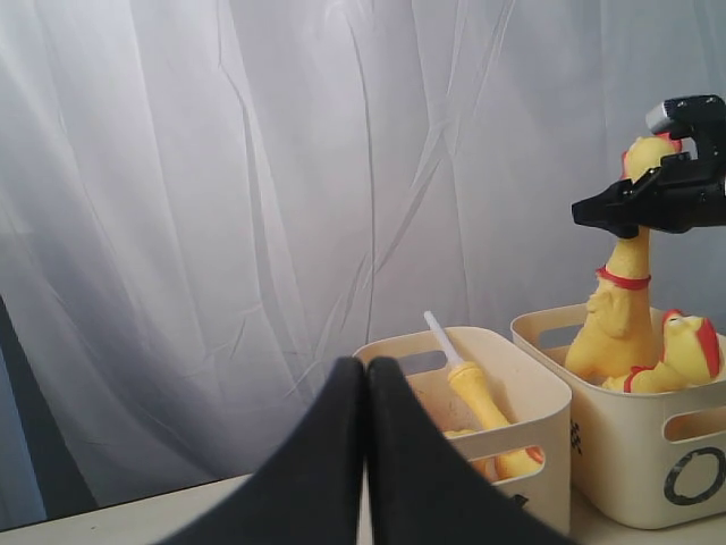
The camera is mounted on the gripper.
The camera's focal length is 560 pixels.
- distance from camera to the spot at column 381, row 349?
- About 27.4 in from the camera.
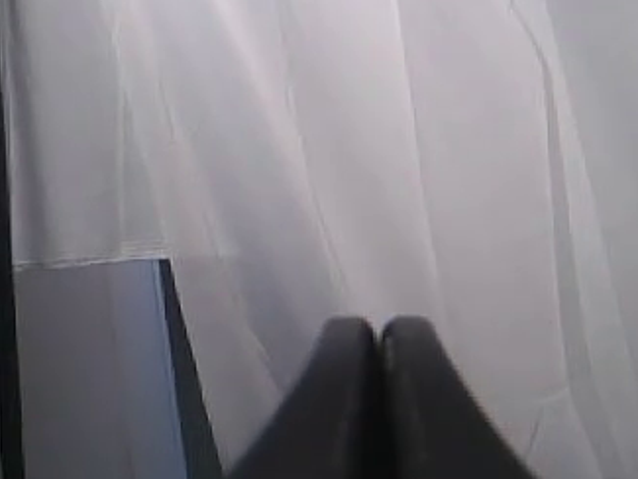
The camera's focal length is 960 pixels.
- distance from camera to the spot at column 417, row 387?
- About 3.9 in from the camera.
